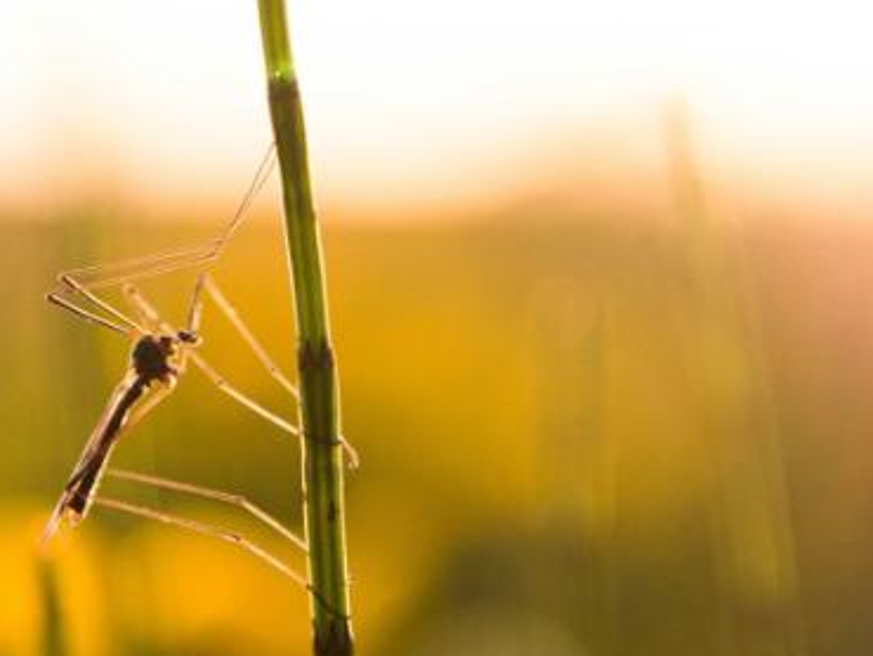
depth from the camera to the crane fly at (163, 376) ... 20.1 centimeters
